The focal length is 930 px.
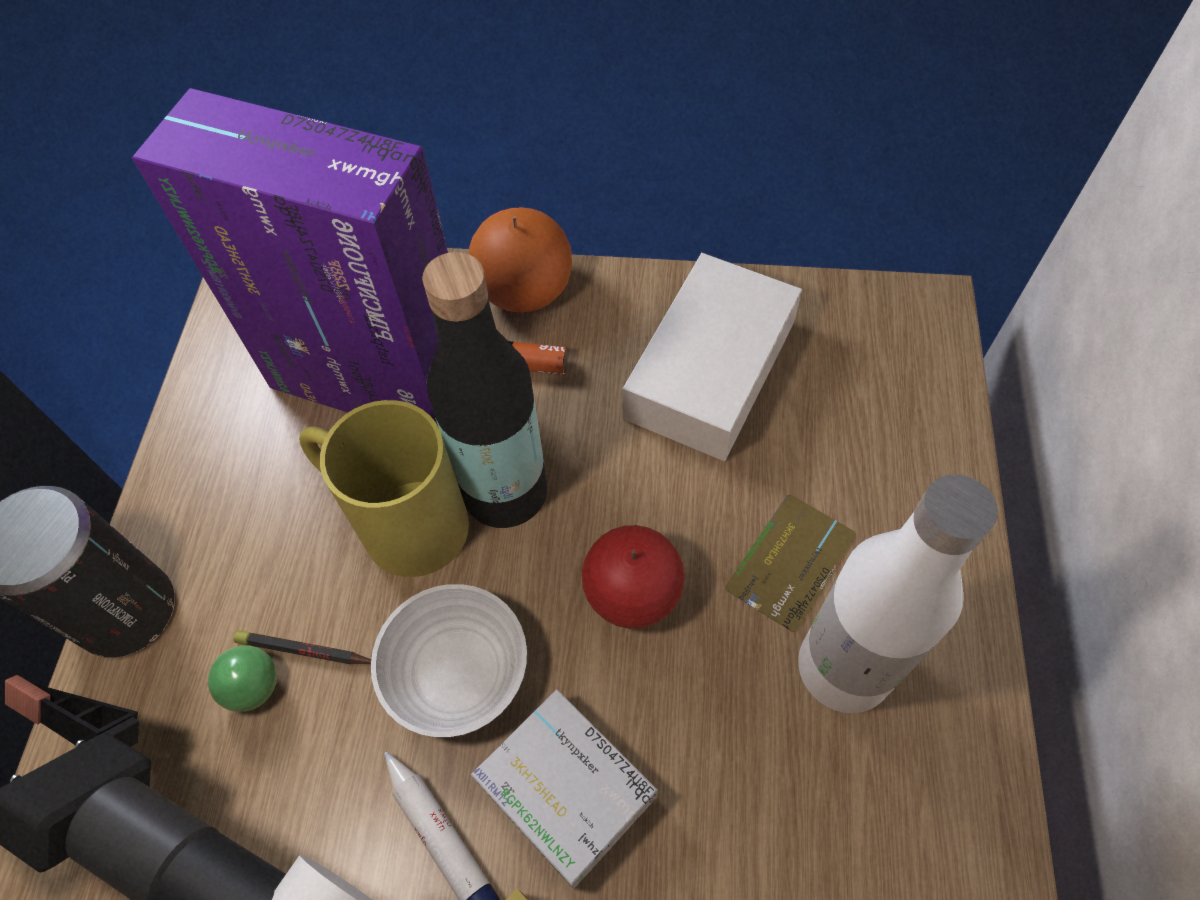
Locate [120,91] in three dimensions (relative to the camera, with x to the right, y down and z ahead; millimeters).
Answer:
(-929, -695, 1809)

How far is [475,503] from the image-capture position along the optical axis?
619 millimetres

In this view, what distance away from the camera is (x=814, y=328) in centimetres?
72.2

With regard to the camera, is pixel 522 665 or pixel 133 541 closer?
pixel 522 665

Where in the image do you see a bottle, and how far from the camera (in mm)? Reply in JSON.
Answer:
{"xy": [895, 598], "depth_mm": 441}

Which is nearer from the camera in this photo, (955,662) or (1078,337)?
(955,662)

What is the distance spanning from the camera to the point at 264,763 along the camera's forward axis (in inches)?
22.45

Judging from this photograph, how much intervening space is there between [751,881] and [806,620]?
0.162 m

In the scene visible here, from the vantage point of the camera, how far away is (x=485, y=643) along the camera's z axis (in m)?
0.600

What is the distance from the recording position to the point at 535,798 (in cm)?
53.0

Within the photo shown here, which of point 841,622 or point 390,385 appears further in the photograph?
point 390,385

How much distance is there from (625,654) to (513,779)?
0.108 m

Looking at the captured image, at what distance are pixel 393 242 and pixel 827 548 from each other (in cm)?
34.4

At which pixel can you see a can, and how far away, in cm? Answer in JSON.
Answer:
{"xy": [80, 574], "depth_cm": 51.8}

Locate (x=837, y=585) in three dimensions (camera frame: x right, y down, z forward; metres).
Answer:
(0.124, 0.071, 0.488)

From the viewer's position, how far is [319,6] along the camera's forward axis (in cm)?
192.4

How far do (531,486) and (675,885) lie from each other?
0.833 feet

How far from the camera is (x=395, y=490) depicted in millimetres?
656

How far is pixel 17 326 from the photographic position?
1.533 meters
